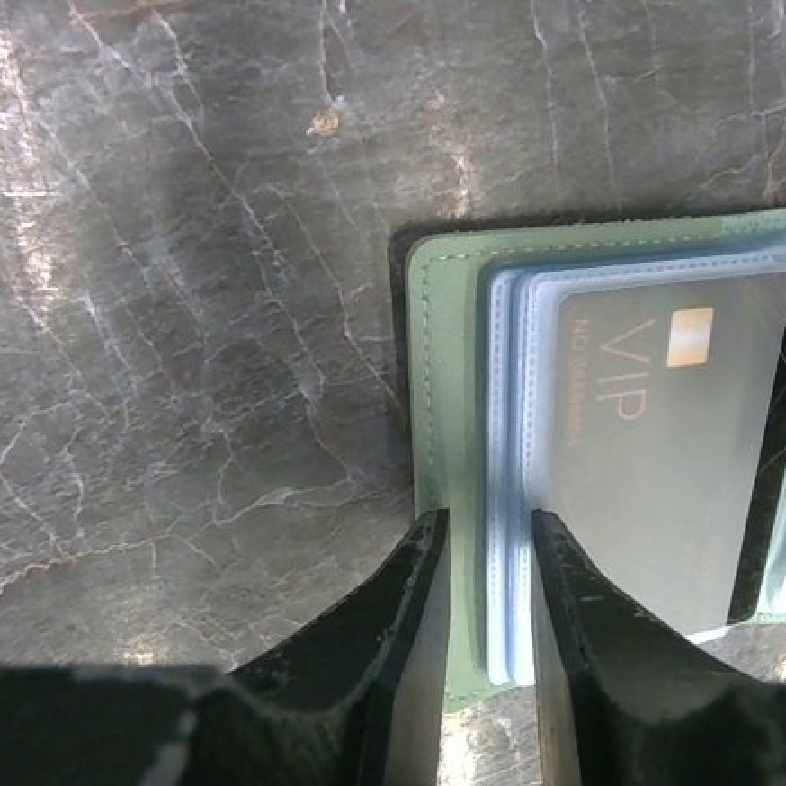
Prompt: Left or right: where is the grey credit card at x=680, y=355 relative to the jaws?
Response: Right!

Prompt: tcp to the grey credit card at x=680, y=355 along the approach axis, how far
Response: Approx. 2.7cm.

